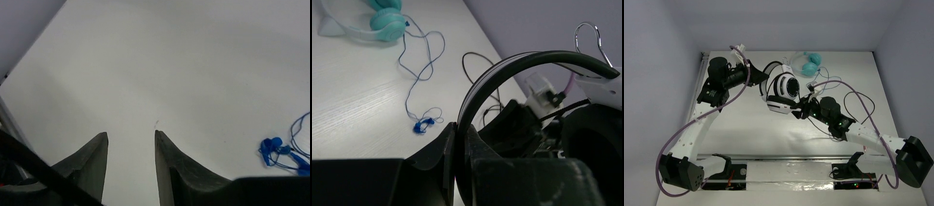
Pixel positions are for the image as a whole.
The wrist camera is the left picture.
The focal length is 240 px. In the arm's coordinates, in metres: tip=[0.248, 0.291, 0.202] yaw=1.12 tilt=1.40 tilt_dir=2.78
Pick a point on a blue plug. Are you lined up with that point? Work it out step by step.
Blue plug: at (280, 152)
Going straight down, the gripper lands at: (200, 183)
Offset right in the image ≈ 0.093 m
Offset up in the image ≈ 0.023 m
Image right, in the arm's axes = (cos(yaw), sin(yaw)) = (cos(1.12), sin(1.12)) = (0.436, 0.900)
Image up, in the arm's axes = (-sin(yaw), cos(yaw)) = (-0.900, 0.436)
Move = offset right × image right + offset up × image up = 0.093 × (0.436, 0.900) + 0.023 × (-0.900, 0.436) = (0.020, 0.094) m
Target = tip + move = (0.248, 0.291) + (0.020, 0.094) = (0.268, 0.385) m
Length of the move = √(0.020² + 0.094²) = 0.096 m
Lined up (within 0.02 m)? 0.096 ≥ 0.02, so no
